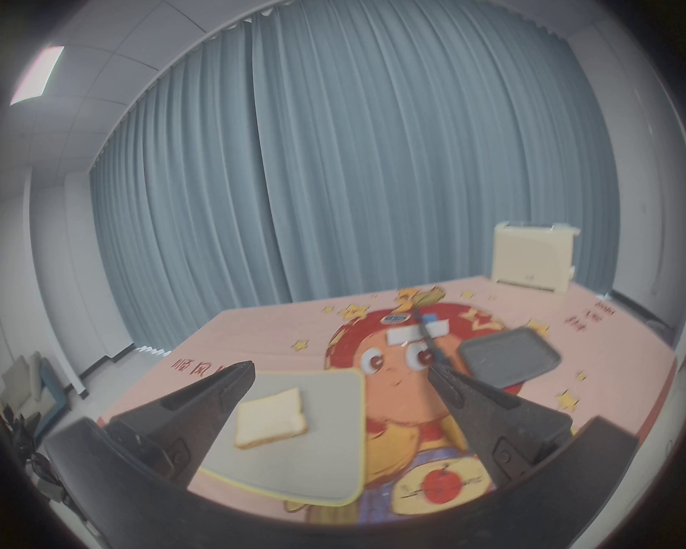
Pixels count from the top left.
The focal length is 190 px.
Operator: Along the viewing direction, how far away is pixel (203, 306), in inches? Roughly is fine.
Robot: 52
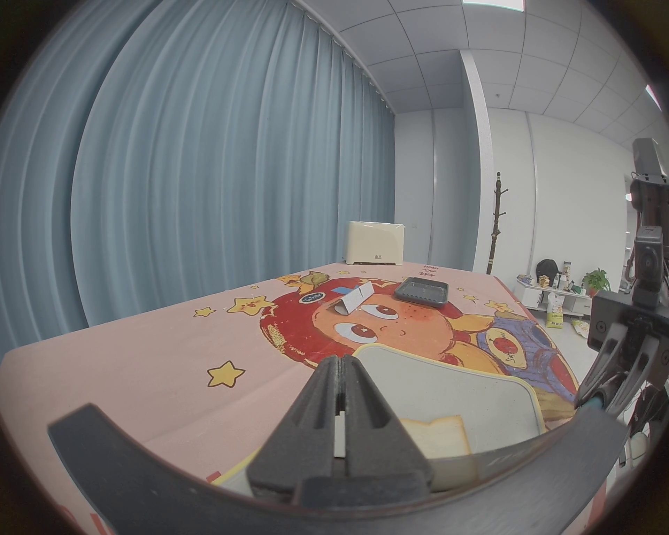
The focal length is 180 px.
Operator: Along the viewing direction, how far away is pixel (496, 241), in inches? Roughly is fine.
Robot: 71
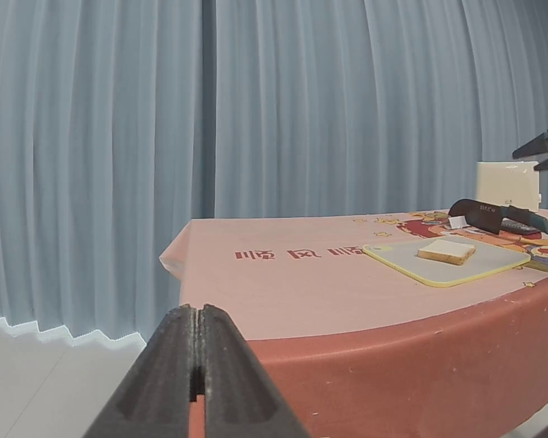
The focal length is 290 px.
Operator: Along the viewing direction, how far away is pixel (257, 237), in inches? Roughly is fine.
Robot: 25
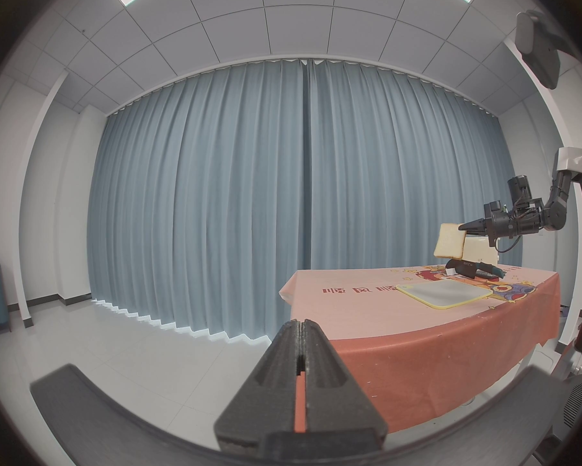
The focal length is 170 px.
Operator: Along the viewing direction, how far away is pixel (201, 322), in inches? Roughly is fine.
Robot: 53
